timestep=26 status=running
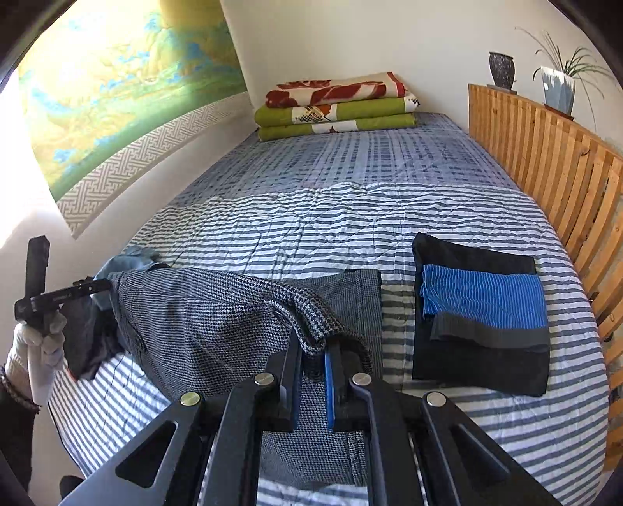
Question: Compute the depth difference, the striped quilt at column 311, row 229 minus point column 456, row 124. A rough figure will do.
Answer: -20 inches

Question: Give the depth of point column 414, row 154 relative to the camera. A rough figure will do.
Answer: 30 inches

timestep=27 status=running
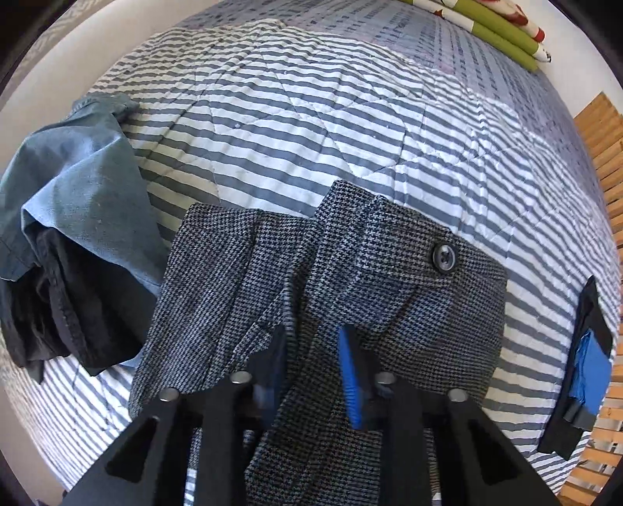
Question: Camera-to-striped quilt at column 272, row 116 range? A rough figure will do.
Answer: 8 inches

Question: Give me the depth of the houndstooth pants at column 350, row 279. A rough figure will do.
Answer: 6 inches

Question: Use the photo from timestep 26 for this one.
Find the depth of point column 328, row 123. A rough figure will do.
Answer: 43 inches

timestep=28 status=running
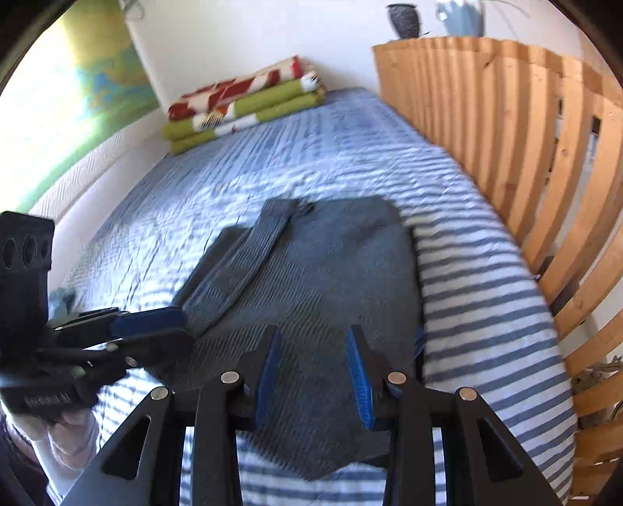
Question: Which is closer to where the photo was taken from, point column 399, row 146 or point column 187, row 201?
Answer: Point column 399, row 146

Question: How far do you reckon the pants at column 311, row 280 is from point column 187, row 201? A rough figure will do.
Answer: 21 inches

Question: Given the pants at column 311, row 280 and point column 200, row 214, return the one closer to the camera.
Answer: The pants at column 311, row 280

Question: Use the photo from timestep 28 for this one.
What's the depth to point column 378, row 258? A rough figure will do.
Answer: 8 inches

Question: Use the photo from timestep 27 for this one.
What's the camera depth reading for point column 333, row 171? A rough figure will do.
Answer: 8 inches

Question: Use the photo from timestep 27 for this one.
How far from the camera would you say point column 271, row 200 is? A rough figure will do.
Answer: 7 inches

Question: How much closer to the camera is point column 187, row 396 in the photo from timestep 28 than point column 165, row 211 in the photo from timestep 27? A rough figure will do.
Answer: 4 inches

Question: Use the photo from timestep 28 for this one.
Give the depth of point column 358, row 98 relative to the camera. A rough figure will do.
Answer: 38 inches

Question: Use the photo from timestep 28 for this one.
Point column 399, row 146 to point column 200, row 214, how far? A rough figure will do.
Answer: 19 inches

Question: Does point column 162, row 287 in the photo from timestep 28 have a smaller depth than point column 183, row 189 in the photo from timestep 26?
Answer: Yes

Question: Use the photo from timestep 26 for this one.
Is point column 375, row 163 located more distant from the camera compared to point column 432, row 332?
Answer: Yes

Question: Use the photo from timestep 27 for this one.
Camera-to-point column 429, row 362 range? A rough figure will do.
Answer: 5 inches

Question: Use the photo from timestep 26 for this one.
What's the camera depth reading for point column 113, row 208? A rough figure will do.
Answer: 26 inches

